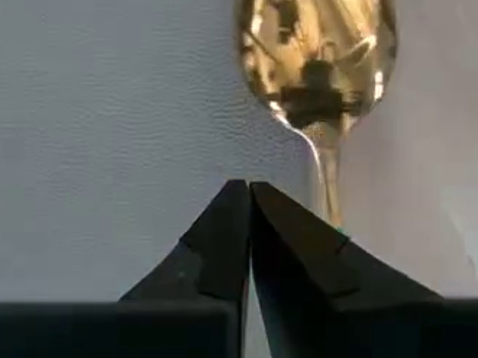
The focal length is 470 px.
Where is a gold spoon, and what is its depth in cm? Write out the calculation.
Position in the image: (316, 21)
Opposite edges: (257, 94), (392, 15)
Span in the image = sqrt((392 - 257)**2 + (94 - 15)**2) = 156 px
Physical span ~ 4.1 cm
Depth = focal length * physical span / span in the image = 470 * 4.1 / 156 = 12.4 cm
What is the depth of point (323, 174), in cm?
14.2
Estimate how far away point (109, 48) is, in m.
0.15
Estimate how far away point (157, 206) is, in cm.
15.3
